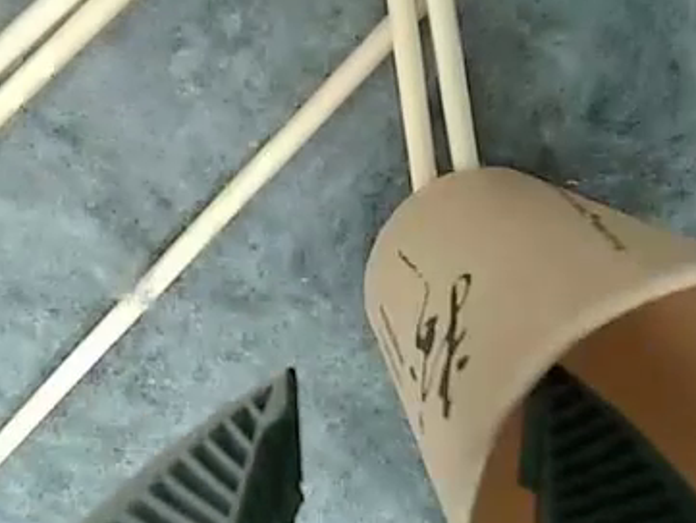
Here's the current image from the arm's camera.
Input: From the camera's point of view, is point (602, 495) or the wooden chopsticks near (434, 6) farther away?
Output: Farther: the wooden chopsticks near (434, 6)
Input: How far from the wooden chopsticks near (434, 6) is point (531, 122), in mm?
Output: About 34 mm, straight-line.
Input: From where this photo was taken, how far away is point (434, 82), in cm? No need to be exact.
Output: The depth is 19 cm.
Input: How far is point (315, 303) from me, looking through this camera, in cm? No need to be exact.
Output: Estimated at 21 cm.
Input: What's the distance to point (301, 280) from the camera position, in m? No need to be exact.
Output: About 0.21 m from the camera.
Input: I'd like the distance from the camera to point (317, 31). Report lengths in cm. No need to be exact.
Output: Around 18 cm.
